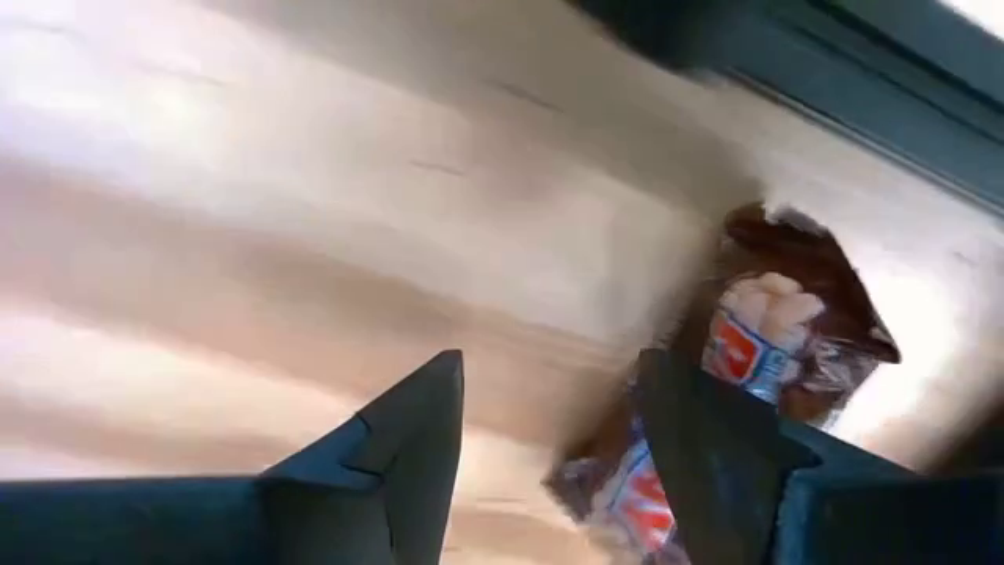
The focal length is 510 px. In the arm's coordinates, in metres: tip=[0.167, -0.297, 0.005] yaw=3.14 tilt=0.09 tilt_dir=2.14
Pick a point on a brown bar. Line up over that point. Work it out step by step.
Brown bar: at (761, 353)
Where the gripper would land: (554, 345)
Gap right in the image ≈ 0.040 m
Gap up in the image ≈ 0.007 m
Image right, in the arm's axes = (cos(yaw), sin(yaw)) = (cos(3.14), sin(3.14)) = (-1.000, 0.002)
Image up, in the arm's axes = (-sin(yaw), cos(yaw)) = (-0.002, -1.000)
Move = gap right · image right + gap up · image up = 0.040 · (-1.000, 0.002) + 0.007 · (-0.002, -1.000) = (-0.040, -0.007) m
Goal = tip + move = (0.167, -0.297) + (-0.040, -0.007) = (0.127, -0.304) m
Distance to move = √((-0.040)² + (-0.007)²) = 0.041 m
Lined up before the move (within 0.02 m)? 0.041 ≥ 0.02, so no
